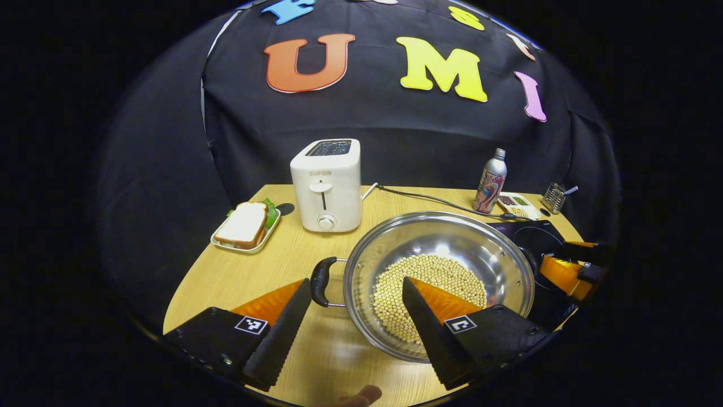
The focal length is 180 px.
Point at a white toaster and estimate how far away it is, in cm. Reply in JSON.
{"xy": [325, 165], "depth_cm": 26.1}
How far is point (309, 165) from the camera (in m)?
0.261
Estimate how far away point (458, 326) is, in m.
0.063
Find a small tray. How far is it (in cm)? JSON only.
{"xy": [217, 243], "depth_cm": 26.5}
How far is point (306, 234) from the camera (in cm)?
32.8
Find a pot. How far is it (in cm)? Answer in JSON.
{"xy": [448, 235], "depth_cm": 26.4}
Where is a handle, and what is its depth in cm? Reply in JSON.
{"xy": [322, 300], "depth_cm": 14.9}
